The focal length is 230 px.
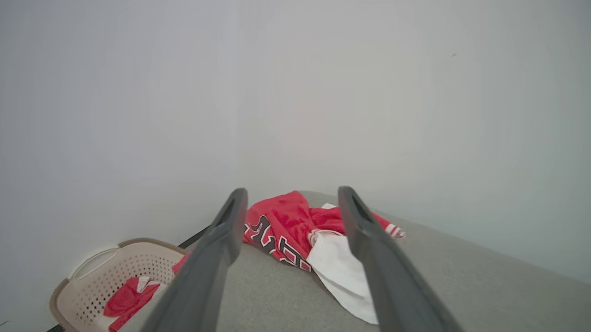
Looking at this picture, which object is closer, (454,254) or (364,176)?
(454,254)

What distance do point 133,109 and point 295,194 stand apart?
17.28 inches

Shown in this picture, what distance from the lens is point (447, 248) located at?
398 millimetres

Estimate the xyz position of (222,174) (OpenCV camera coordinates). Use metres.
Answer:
(-0.271, 0.053, 0.855)

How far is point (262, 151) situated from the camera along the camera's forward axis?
30.52 inches

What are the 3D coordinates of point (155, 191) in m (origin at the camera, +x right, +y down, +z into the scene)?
(-0.400, 0.088, 0.650)

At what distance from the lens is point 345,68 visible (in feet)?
1.90

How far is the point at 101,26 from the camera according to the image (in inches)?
17.58

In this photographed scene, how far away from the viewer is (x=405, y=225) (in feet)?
1.51

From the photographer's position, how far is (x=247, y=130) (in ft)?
2.56

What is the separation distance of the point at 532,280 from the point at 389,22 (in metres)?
0.56

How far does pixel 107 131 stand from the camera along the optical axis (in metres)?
0.50

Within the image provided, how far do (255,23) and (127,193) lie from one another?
0.59 meters

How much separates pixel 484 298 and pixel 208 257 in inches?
15.70

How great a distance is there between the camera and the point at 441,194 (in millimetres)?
556

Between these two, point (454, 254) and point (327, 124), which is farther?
point (327, 124)

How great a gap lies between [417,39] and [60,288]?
976 mm

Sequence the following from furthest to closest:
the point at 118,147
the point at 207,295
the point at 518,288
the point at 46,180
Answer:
the point at 118,147 > the point at 46,180 > the point at 518,288 > the point at 207,295

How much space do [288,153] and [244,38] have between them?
1.250ft

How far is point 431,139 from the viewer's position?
0.54 m

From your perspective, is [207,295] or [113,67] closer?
[207,295]

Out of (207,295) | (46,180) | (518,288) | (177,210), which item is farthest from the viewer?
(177,210)

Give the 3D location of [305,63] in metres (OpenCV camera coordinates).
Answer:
(0.031, -0.268, 0.624)
